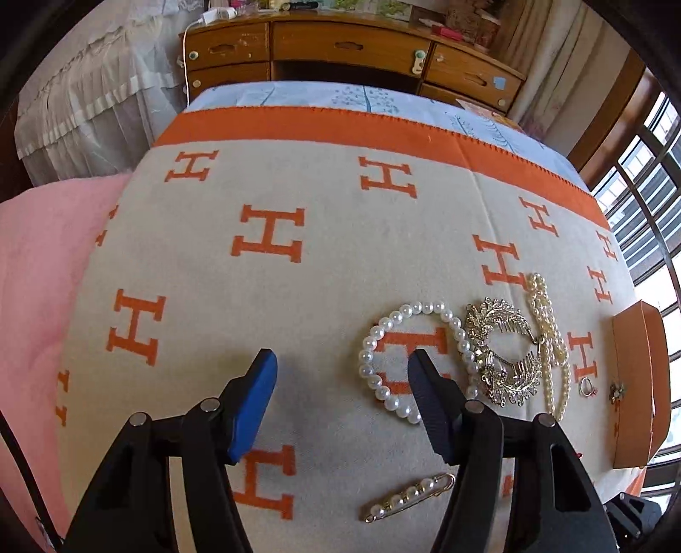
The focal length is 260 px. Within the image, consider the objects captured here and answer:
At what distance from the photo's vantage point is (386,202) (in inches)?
7.33

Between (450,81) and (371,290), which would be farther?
(450,81)

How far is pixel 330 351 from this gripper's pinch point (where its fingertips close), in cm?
0.8

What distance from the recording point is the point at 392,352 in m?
0.140

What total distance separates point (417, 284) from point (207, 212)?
0.155 m

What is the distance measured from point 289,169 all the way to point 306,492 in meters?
0.220

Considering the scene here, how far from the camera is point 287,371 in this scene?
130 millimetres

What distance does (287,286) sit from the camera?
15.0 cm

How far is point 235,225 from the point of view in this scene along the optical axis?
0.165 metres

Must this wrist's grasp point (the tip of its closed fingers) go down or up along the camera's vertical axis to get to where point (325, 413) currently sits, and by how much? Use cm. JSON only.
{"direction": "down", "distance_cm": 2.9}

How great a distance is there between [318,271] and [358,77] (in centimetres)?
84.6

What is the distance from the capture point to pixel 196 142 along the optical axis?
20.5cm

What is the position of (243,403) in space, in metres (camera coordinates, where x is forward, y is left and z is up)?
(0.077, 0.032, -0.038)

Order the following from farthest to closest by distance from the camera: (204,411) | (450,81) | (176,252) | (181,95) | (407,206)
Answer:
(181,95) → (450,81) → (407,206) → (176,252) → (204,411)

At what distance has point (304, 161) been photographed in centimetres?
19.9

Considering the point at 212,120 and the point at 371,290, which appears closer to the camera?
the point at 371,290

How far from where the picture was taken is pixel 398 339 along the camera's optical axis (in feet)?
0.470

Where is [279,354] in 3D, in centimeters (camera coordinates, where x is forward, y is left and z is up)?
(13.4, 3.2, -3.5)

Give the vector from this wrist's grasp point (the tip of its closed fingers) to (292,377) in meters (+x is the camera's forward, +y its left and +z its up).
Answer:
(-0.001, 0.024, -0.011)

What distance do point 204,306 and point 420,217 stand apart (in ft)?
0.523

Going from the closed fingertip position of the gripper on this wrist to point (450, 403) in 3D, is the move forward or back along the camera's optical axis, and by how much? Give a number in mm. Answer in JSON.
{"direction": "back", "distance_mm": 55}

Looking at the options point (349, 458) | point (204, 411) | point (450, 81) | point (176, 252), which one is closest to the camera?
point (204, 411)

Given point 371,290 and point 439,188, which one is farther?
point 439,188

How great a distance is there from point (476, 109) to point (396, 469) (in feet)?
2.713

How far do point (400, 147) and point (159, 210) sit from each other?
22.3 centimetres

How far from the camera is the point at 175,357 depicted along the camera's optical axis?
0.125 metres

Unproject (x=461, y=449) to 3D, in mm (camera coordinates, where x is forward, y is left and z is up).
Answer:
(61, -36, -48)
